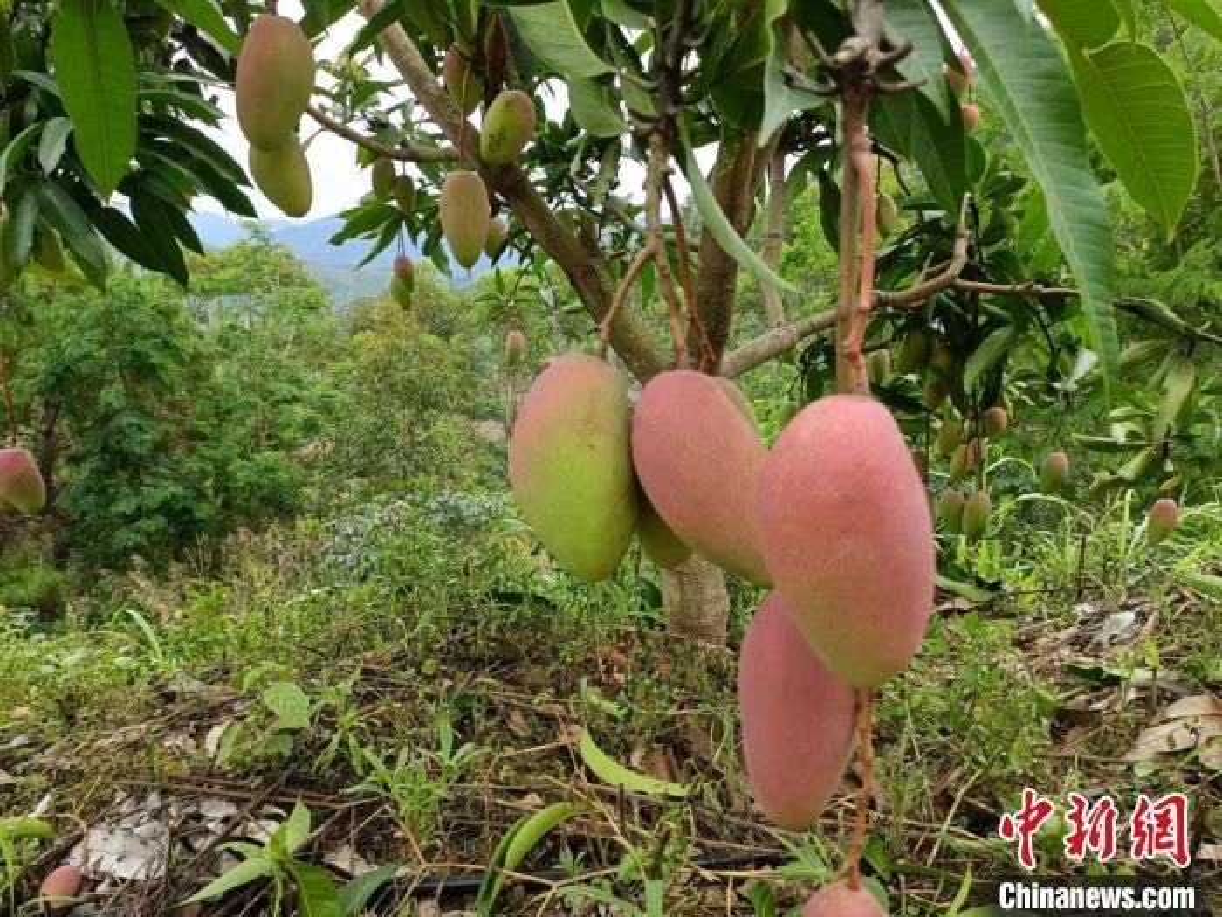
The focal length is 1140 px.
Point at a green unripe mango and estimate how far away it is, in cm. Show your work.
Position in the image: (576, 465)
Edges: (568, 355), (585, 579)
Size in the image = √((585 - 568)² + (579 - 355)²) = 225 px
Actual size ≈ 13.1 cm
Depth = focal length × actual size / size in the image = 1140 × 13.1 / 225 = 66.4 cm
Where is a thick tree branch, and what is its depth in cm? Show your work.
Position in the image: (711, 252)
Edges: (713, 351), (741, 135)
Size in the image = √((741 - 713)² + (351 - 135)²) = 218 px
Actual size ≈ 22.6 cm
Depth = focal length × actual size / size in the image = 1140 × 22.6 / 218 = 118.2 cm
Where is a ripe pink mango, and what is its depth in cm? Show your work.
Position in the image: (851, 535)
Edges: (826, 399), (875, 685)
Size in the image = √((875 - 826)² + (685 - 399)²) = 290 px
Actual size ≈ 13.6 cm
Depth = focal length × actual size / size in the image = 1140 × 13.6 / 290 = 53.5 cm
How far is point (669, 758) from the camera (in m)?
1.434
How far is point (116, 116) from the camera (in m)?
0.945
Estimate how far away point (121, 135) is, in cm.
95.3
